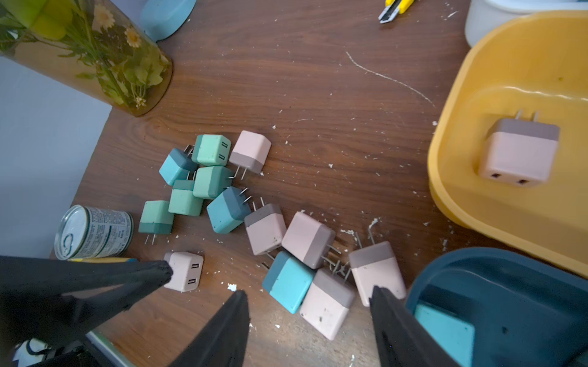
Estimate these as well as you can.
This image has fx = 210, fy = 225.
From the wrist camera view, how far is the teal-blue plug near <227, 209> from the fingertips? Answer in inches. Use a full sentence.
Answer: Distance from the claw tips to the teal-blue plug near <227, 209> is estimated at 8.0 inches.
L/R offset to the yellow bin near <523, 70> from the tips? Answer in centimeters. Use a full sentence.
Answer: For the fingers to line up with the yellow bin near <523, 70>, the hand should shift 20.2 centimeters to the right.
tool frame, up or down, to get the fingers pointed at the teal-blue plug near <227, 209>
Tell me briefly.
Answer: It's down.
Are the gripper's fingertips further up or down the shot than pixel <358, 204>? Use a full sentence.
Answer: In the shot, the gripper's fingertips appear further down.
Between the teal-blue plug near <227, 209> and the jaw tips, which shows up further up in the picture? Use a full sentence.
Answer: The teal-blue plug near <227, 209> is further up in the picture.
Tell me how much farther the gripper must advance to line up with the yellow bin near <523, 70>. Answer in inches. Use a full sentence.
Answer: Only counting the approach direction, the yellow bin near <523, 70> is forward of the fingertip plane by 6.0 inches.
